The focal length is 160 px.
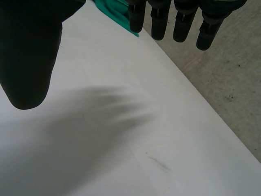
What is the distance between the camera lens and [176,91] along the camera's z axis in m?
0.464

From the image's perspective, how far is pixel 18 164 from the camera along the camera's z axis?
0.125m

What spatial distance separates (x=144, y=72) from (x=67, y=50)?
0.648 feet

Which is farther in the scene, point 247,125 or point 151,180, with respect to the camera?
point 247,125

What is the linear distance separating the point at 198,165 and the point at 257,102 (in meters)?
0.436

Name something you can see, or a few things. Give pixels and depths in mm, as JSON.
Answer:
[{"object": "green cloth", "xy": [111, 7], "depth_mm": 571}]

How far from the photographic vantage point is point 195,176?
250 mm

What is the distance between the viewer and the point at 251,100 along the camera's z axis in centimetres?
56.0

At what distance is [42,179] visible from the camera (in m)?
0.128

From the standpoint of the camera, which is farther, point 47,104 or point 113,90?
point 113,90

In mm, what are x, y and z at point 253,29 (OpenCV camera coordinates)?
(425, -230, 542)

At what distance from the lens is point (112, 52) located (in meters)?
0.371

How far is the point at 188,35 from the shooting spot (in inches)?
26.25

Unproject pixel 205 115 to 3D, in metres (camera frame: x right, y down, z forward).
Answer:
(0.237, 0.058, 0.498)

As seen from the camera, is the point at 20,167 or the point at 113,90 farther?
the point at 113,90

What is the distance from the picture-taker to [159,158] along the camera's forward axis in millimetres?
225

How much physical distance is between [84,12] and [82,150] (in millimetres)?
407

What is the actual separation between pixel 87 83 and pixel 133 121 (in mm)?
90
